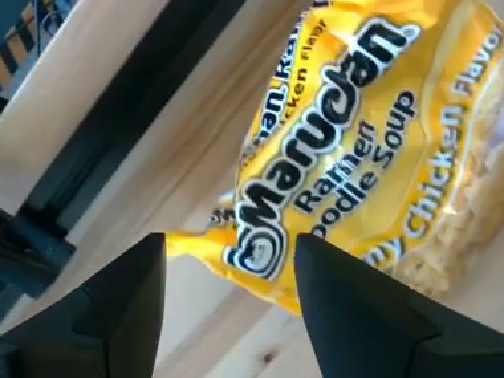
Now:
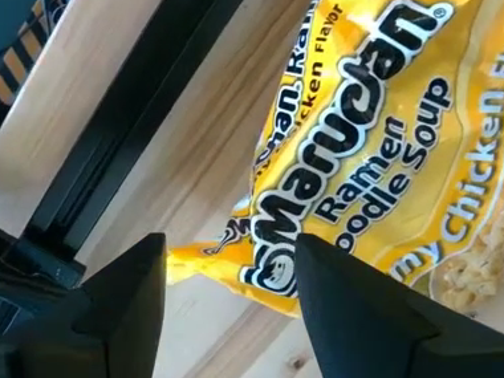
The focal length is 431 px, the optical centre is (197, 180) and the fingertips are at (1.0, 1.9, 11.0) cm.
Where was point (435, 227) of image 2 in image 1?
[398, 224]
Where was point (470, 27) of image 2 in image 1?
[434, 47]
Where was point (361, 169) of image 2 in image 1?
[336, 165]
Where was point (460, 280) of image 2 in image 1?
[419, 275]
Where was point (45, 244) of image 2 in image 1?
[38, 223]
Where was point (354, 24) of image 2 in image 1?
[336, 37]
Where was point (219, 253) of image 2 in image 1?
[205, 235]
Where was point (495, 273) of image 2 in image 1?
[449, 270]
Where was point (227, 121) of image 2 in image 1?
[215, 122]
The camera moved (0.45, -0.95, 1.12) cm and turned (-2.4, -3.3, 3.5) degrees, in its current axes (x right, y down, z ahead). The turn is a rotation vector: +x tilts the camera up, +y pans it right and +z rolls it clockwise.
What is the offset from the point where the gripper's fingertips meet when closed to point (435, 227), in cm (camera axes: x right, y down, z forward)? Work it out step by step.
In image 1: (398, 224)
Lens distortion: small
Without the rotation = (398, 224) rotated by (2.4, 3.3, -3.5) degrees = (430, 193)
Parallax in y = 193 − 227 = -34 px
Pixels from centre = 193 − 180 = 13 px
Depth = (focal length × move down − pixels from centre × move ahead) ÷ parallax = (431 × (-0.95) − 13 × 1.12) ÷ (-34) = (-409.45 − 14.56) ÷ (-34) = -424.01 ÷ (-34) = 12.5 cm
Right of the camera = (x − centre x) × depth ÷ focal length = (435 − 197) × 12.5 ÷ 431 = 6.9 cm
Down from the camera = (y − centre y) × depth ÷ focal length = (227 − 180) × 12.5 ÷ 431 = 1.4 cm
From the fingertips = (right, down, depth) − fingertips = (6.9, 1.4, 12.5) − (1.0, 1.9, 11.0) = (5.9, -0.5, 1.5) cm
If I closed now, would that point be between the fingertips? no
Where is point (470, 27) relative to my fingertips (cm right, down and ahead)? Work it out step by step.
In image 1: (434, 47)
Lens distortion: small
Without the rotation = (434, 47) rotated by (2.4, 3.3, -3.5) degrees = (462, 6)
Parallax in y = 6 − 27 = -21 px
Pixels from centre = 6 − 180 = -174 px
Depth = (focal length × move down − pixels from centre × move ahead) ÷ parallax = (431 × (-0.95) − (-174) × 1.12) ÷ (-21) = (-409.45 − (-194.88)) ÷ (-21) = -214.57 ÷ (-21) = 10.2 cm
Right of the camera = (x − centre x) × depth ÷ focal length = (470 − 197) × 10.2 ÷ 431 = 6.5 cm
Down from the camera = (y − centre y) × depth ÷ focal length = (27 − 180) × 10.2 ÷ 431 = -3.6 cm
From the fingertips = (right, down, depth) − fingertips = (6.5, -3.6, 10.2) − (1.0, 1.9, 11.0) = (5.5, -5.5, -0.8) cm
If I closed now, would that point be between the fingertips? no
